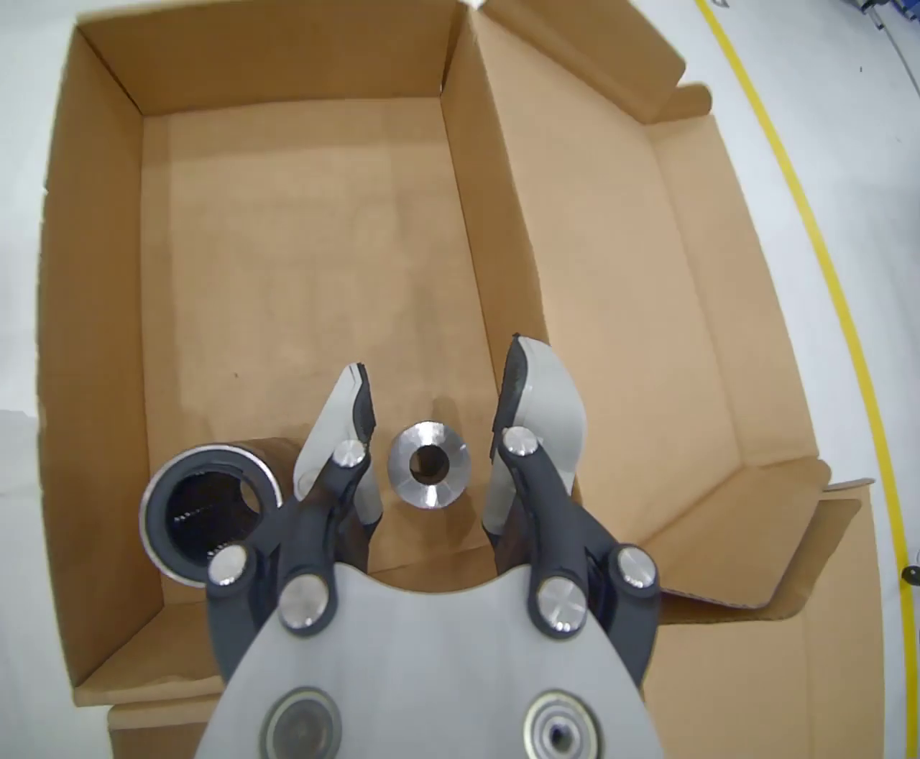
Input: In the wrist camera image, does the metal disc located at (435, 491) need to be moved right or left to be at the cardboard box located at (282, 193)?
Output: left
Input: In the displayed image, does the cardboard box located at (282, 193) lie down or up relative to the metal disc located at (435, 491)?
Output: up
Input: Does the metal disc located at (435, 491) measure more than 77 millimetres in width? Yes or no?
Output: no
